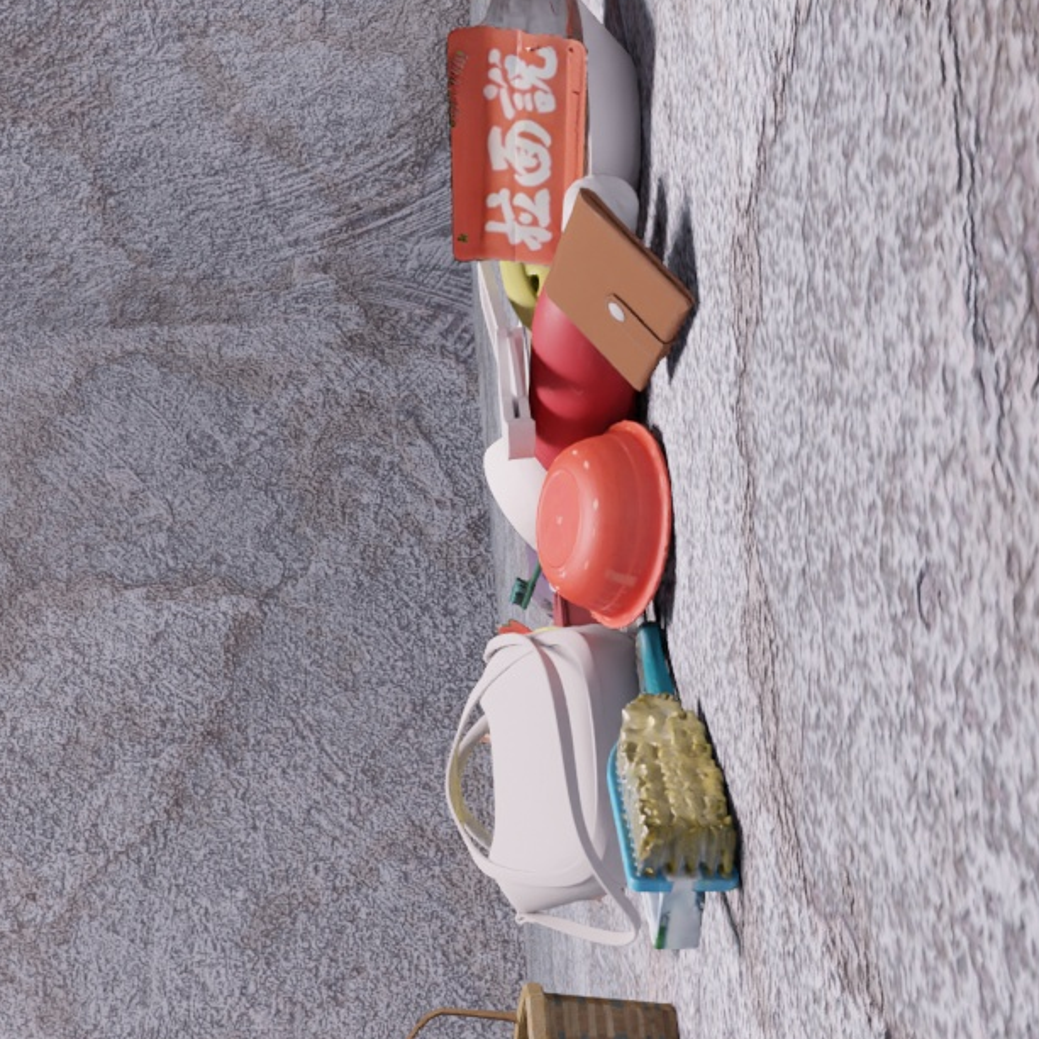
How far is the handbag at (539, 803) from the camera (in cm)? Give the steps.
Edge pixels: (559, 627), (565, 935)
Actual span across the line of sight: about 21.0 cm
Apparent span = sqrt((565 - 559)^2 + (935 - 627)^2) = 308 px
Focal length: about 1560 px
Depth = focal length * actual span / apparent span = 1560 * 21.0 / 308 = 106.4 cm
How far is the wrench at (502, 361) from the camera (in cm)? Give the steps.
Edge pixels: (497, 262), (512, 459)
Actual span across the line of sight: about 13.7 cm
Apparent span = sqrt((512 - 497)^2 + (459 - 262)^2) = 198 px
Depth = focal length * actual span / apparent span = 1560 * 13.7 / 198 = 107.9 cm
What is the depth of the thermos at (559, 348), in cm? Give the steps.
Edge pixels: (581, 180), (581, 441)
Actual span across the line of sight: about 16.4 cm
Apparent span = 441 - 180 = 261 px
Depth = focal length * actual span / apparent span = 1560 * 16.4 / 261 = 98.0 cm
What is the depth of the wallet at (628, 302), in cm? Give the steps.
Edge pixels: (580, 189), (641, 390)
Actual span across the line of sight: about 11.6 cm
Apparent span = sqrt((641 - 580)^2 + (390 - 189)^2) = 210 px
Depth = focal length * actual span / apparent span = 1560 * 11.6 / 210 = 86.2 cm
